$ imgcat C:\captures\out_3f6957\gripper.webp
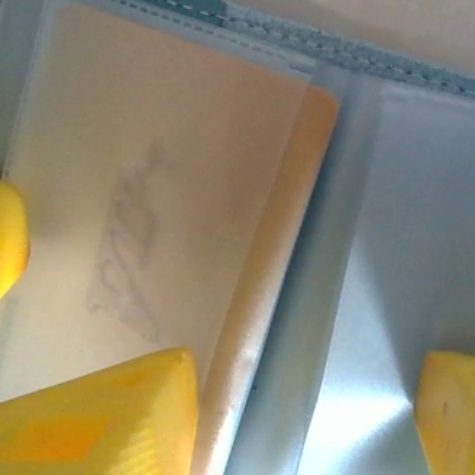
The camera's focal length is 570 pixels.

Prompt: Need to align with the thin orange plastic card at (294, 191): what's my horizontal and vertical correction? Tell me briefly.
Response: The move is 0.2 in to the left and 1.2 in up.

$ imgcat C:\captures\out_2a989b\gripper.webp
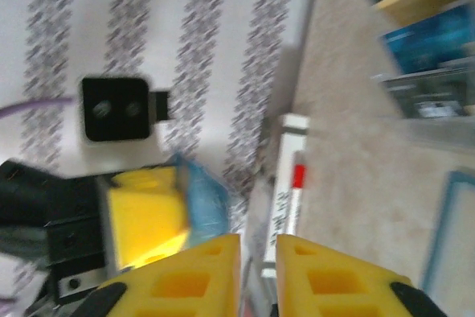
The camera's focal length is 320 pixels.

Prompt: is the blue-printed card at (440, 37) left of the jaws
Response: no

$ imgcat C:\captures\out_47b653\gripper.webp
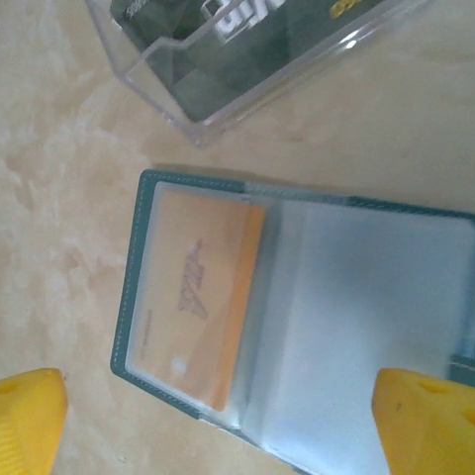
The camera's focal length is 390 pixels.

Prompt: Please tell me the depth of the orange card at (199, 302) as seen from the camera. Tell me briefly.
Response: It's about 6.5 in away.

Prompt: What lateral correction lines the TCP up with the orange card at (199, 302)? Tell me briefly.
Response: 0.3 in to the left, approximately.

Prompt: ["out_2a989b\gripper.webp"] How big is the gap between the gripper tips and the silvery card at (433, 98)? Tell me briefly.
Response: I'd put it at 7.0 in.

